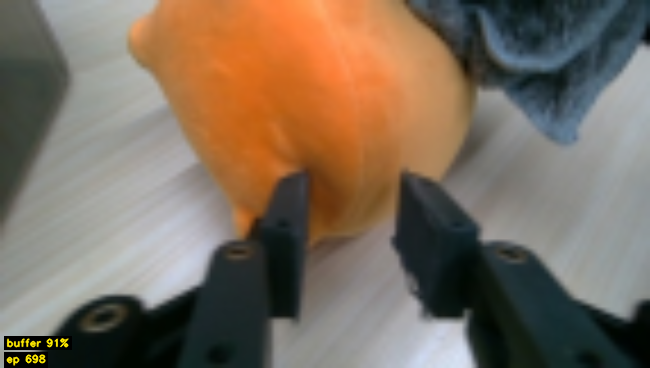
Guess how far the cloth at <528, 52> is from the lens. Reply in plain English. Estimated at 0.114 m.
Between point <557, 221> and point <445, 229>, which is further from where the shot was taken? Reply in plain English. Farther: point <557, 221>
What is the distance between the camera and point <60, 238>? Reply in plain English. 0.149 m from the camera.
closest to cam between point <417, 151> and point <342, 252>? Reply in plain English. The nearer one is point <417, 151>.
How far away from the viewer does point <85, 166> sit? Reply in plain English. Roughly 0.170 m.
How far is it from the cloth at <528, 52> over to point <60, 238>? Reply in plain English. Around 0.205 m, point to point.
